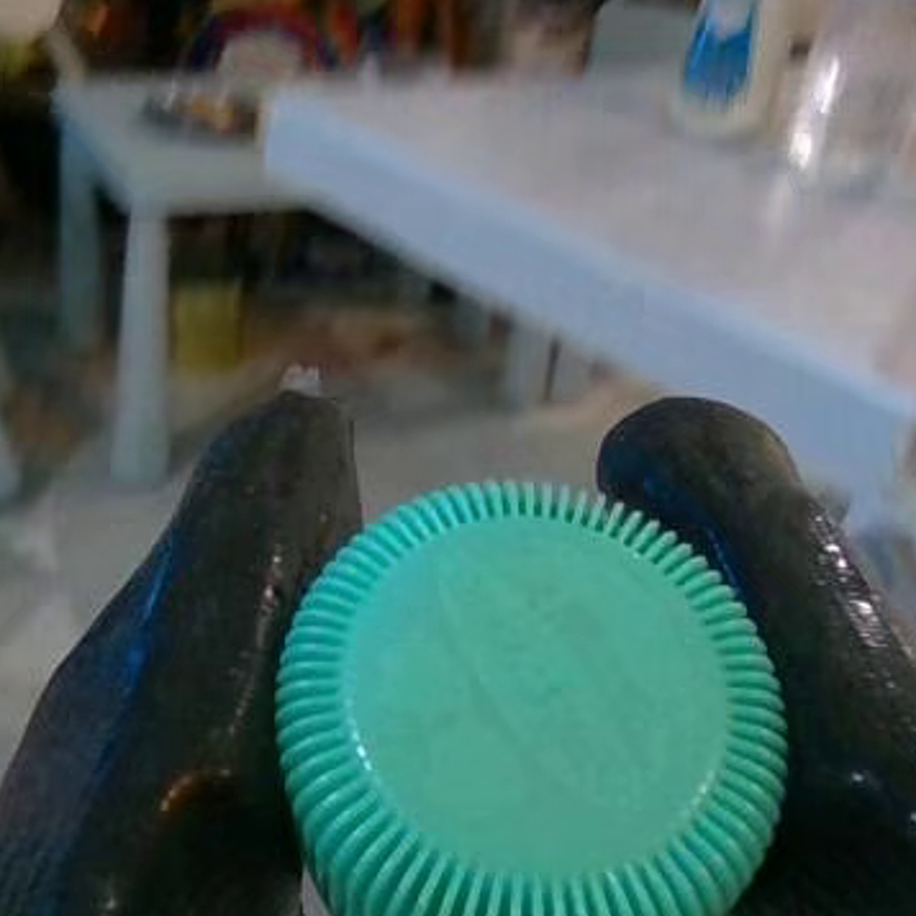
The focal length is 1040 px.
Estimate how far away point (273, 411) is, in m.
0.089
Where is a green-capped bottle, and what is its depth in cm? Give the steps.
Pixel: (532, 740)
Endpoints: (280, 749), (783, 749)
Span in pixels = 783 - 280 = 503 px
True span ≈ 3.0 cm
Depth = focal length · true span / span in pixels = 1040 · 3.0 / 503 = 6.2 cm
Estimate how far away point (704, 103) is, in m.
0.567
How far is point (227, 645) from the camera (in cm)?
6.5
